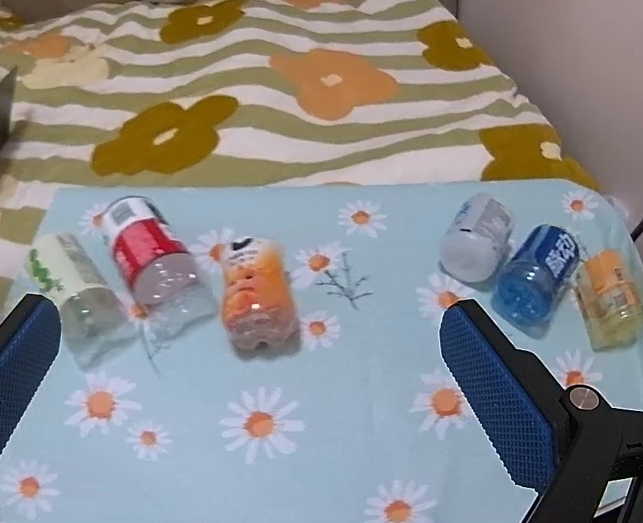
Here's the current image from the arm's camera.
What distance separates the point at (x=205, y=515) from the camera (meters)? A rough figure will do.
Roughly 0.29 m
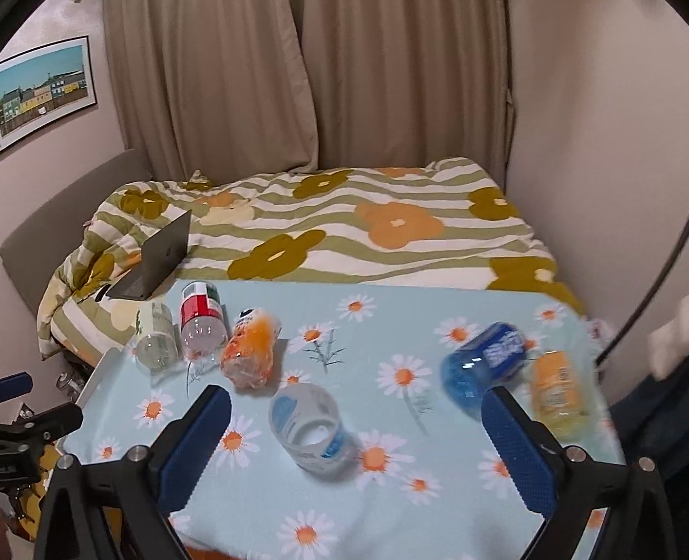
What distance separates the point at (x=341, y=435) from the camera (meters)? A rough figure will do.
Roughly 0.23 m
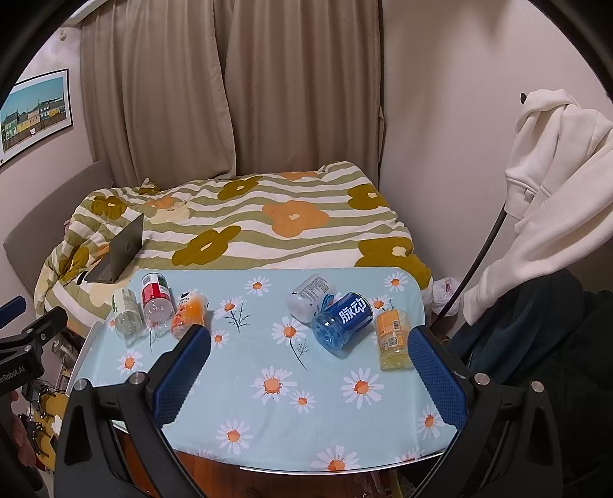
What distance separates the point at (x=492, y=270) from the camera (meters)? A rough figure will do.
Roughly 0.23 m
